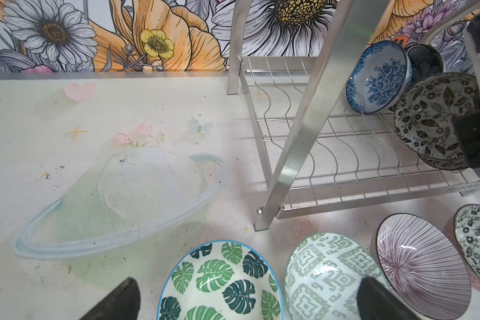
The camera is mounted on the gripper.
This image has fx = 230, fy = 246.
### In the wrist camera, up or down from the end effector centerline, how far is the geometric bowl at 323,301? (Unit: centimetres)
Should be 17.9 cm down.

### What side-to-side motion aligns the claw with the geometric bowl at 323,301? (Unit: centimetres)
9.3 cm right to line up with the geometric bowl at 323,301.

### I need the offset from my fingertips to the leaf bowl at 221,307 along my own left/right, up/down and forward/back axes. (Unit: centimetres)
3.2 cm left, 16.9 cm down and 10.3 cm forward in the gripper frame.

